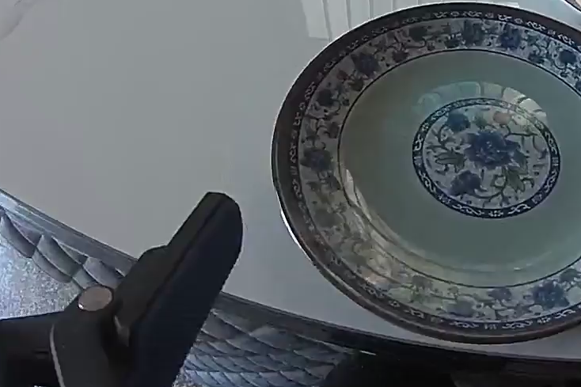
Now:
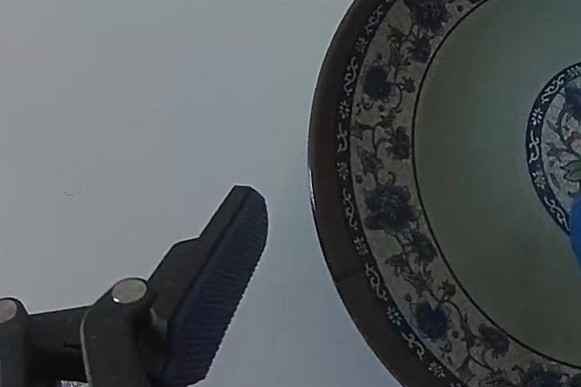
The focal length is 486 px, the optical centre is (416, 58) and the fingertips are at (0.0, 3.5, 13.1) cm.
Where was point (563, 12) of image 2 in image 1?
[461, 70]
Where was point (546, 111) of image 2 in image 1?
[432, 124]
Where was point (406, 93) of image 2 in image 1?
[343, 107]
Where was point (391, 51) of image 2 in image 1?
[337, 83]
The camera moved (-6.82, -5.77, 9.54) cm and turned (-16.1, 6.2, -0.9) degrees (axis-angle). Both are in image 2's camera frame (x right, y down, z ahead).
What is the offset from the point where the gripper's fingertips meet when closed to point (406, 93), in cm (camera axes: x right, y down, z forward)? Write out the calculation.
In image 1: (343, 107)
Lens distortion: small
Without the rotation = (343, 107) rotated by (16.1, -6.2, 0.9) degrees = (287, -33)
Shift in y = -33 − 93 = -126 px
Pixels from centre = -33 − 58 = -91 px
Depth = (focal length × move down − pixels from centre × move ahead) ÷ shift = (486 × (-5.77) − (-91) × 9.54) ÷ (-126) = (-2804.22 − (-868.14)) ÷ (-126) = -1936.08 ÷ (-126) = 15.4 cm
Right of the camera = (x − centre x) × depth ÷ focal length = (406 − 416) × 15.4 ÷ 486 = -0.3 cm
Down from the camera = (y − centre y) × depth ÷ focal length = (93 − 58) × 15.4 ÷ 486 = 1.1 cm
From the fingertips = (right, down, depth) − fingertips = (-0.3, 1.1, 15.4) − (0.0, 3.5, 13.1) = (-0.3, -2.4, 2.3) cm
Between the fingers? no
